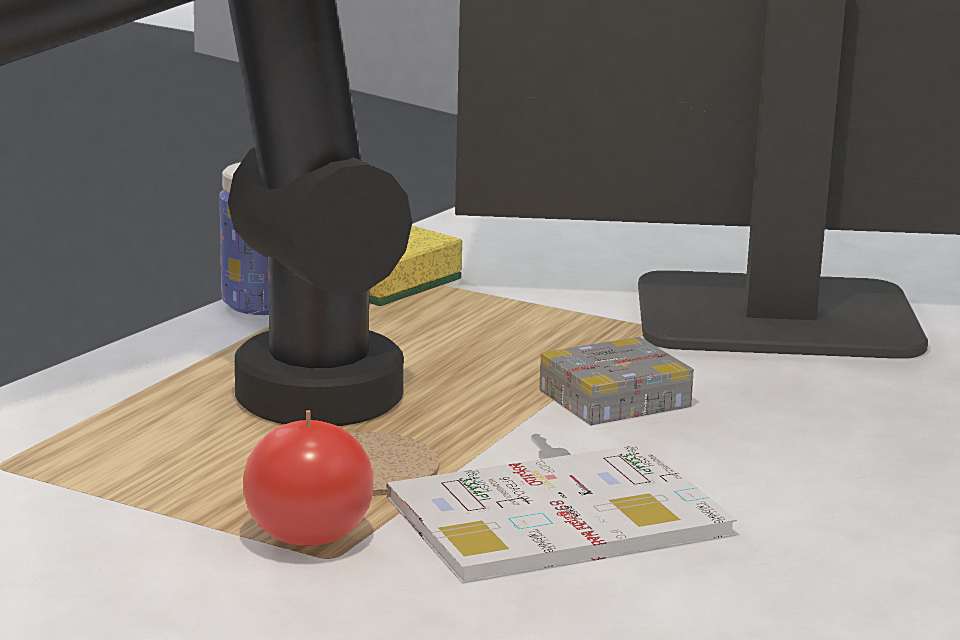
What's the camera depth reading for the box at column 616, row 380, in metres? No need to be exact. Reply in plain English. Depth: 1.3 m.
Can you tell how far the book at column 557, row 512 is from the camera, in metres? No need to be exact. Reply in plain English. It's roughly 1.2 m from the lens.
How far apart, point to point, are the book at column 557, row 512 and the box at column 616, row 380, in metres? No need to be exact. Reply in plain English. About 0.2 m, straight-line.
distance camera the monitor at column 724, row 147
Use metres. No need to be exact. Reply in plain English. It's about 1.5 m away.
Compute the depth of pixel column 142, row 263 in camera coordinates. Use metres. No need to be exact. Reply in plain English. Around 4.7 m.
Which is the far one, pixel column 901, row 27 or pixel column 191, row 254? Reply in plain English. Pixel column 191, row 254 sits farther back.
